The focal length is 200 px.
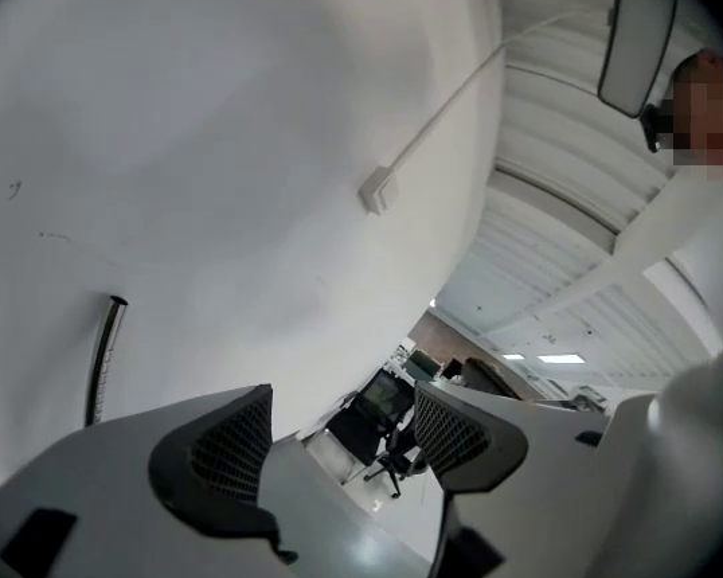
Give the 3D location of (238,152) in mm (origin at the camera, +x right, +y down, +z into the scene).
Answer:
(-168, -192, 220)

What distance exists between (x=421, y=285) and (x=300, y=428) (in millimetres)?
1357

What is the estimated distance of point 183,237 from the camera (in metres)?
0.22

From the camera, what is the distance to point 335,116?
29.3cm

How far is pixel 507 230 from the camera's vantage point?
1916 mm

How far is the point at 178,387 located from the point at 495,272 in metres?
3.46

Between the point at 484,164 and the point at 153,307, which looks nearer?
the point at 153,307

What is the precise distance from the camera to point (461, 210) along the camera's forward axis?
1.23m

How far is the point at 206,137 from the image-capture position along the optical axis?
177mm

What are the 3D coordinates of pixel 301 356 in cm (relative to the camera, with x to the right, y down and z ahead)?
(-21.2, 24.6, 68.7)

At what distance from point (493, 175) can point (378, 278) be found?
59.41 inches

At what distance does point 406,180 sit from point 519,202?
4.539 ft

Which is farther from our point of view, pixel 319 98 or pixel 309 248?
pixel 309 248

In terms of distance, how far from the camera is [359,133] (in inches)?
13.87

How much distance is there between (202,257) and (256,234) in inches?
3.86

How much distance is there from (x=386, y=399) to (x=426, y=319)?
4813 millimetres

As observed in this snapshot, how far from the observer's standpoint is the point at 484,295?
11.827 ft

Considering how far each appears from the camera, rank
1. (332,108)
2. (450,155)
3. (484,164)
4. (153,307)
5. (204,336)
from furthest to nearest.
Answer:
(484,164)
(450,155)
(204,336)
(332,108)
(153,307)

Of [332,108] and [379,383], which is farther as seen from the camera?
[379,383]

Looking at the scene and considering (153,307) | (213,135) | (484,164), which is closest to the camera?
(213,135)

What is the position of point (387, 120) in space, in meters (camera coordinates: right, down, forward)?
(0.067, -0.382, 0.382)

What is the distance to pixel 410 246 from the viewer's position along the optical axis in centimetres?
87.5

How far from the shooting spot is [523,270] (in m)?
2.24
